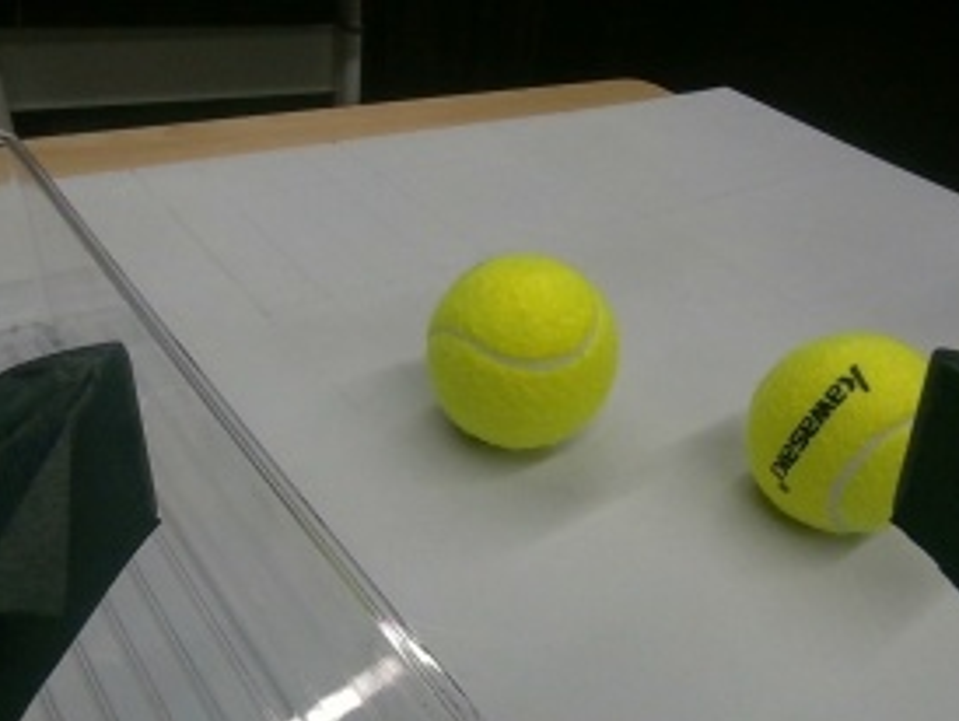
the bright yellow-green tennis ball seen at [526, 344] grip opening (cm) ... 6
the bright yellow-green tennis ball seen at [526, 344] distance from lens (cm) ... 23
